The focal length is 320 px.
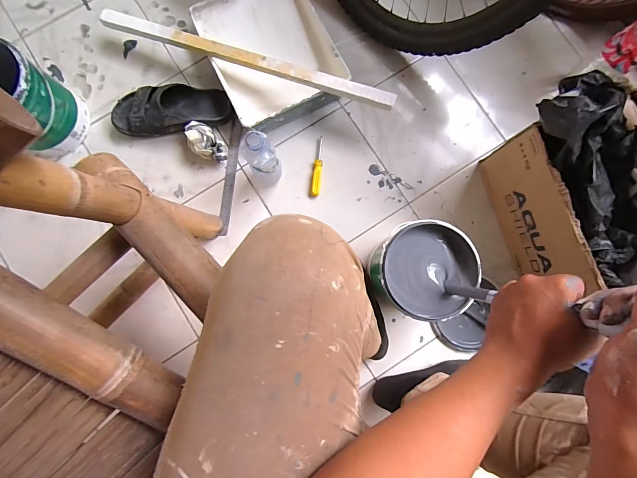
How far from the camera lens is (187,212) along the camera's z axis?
1.988 feet

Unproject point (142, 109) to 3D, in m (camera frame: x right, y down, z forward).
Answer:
(-0.404, -0.296, 0.736)

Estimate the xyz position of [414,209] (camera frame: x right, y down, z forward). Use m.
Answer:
(0.239, -0.073, 0.795)

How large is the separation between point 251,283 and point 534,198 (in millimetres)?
635

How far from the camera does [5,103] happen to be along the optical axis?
25.5cm

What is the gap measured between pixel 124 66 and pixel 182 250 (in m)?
0.672

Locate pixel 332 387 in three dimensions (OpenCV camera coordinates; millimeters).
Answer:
(13, 132, 287)

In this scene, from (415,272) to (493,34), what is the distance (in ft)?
1.714

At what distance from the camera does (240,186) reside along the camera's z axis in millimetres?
795

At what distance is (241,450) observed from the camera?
0.835ft

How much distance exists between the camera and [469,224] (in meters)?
0.795

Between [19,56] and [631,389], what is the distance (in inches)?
39.13

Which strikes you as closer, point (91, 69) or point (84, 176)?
point (84, 176)

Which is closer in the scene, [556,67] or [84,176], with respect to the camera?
[84,176]

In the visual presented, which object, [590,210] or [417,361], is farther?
[417,361]

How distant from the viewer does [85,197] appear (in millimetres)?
358

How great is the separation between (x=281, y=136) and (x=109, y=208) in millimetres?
485

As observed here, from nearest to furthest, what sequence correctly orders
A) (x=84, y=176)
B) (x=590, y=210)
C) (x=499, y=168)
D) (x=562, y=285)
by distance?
(x=562, y=285) < (x=84, y=176) < (x=590, y=210) < (x=499, y=168)

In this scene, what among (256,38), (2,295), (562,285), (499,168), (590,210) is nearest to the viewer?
(2,295)

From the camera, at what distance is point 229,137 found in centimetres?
80.3

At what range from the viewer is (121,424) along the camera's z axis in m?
0.343

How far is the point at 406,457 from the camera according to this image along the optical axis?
0.833 feet

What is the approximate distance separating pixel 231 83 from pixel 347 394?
74.9 cm
